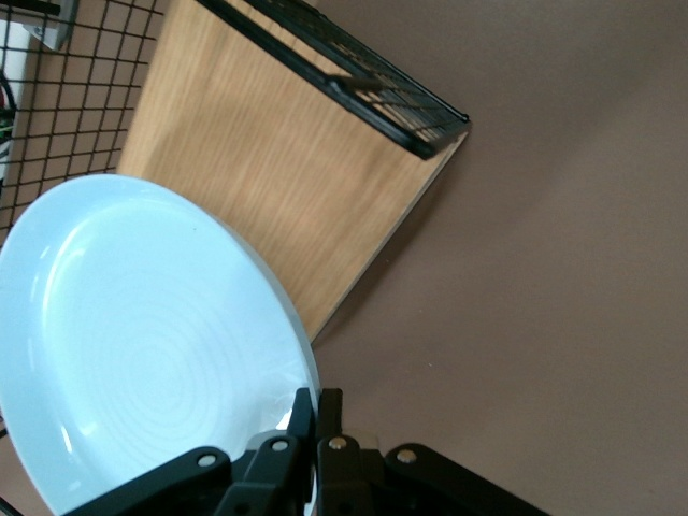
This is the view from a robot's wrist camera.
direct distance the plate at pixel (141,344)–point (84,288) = 4.1 centimetres
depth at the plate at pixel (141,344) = 20.0 centimetres
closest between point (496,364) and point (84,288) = Point (84,288)
